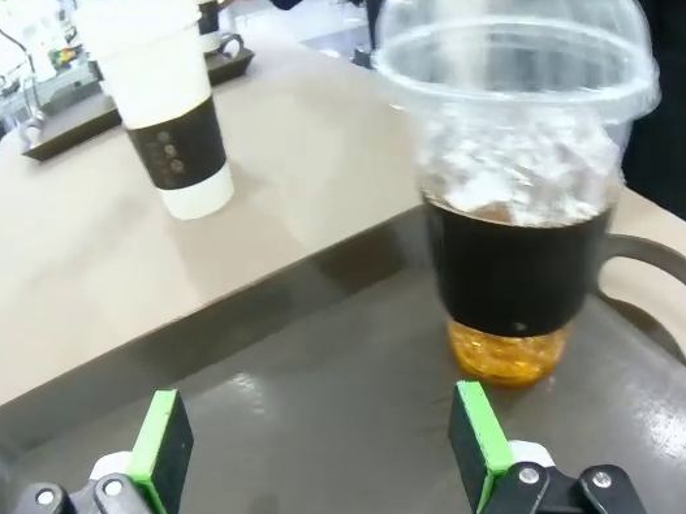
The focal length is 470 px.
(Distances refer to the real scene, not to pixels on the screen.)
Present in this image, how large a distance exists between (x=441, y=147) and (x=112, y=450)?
218 millimetres

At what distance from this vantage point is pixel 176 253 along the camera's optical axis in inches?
13.55

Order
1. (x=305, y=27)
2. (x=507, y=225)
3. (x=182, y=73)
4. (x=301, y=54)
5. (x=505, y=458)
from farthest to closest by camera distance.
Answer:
(x=305, y=27)
(x=301, y=54)
(x=182, y=73)
(x=507, y=225)
(x=505, y=458)

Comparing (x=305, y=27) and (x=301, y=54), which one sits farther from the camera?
(x=305, y=27)

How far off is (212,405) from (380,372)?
8.9cm

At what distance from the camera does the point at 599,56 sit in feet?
0.37

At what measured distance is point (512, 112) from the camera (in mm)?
113

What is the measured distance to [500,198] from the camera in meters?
0.14

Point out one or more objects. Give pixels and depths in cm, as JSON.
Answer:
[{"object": "black sleeve", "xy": [518, 253], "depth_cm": 14.4}]

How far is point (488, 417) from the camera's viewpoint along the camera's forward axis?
0.10m

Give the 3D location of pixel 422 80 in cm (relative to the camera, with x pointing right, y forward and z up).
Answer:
(2.4, 13.5, 5.4)

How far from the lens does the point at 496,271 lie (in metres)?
0.15

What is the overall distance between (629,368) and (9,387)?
1.259 ft

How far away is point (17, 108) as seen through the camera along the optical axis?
1910 mm

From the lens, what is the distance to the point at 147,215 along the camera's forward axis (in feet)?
1.31

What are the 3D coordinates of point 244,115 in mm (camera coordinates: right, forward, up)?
(-119, 537, 168)

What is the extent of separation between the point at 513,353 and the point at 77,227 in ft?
1.32

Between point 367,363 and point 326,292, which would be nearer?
point 367,363
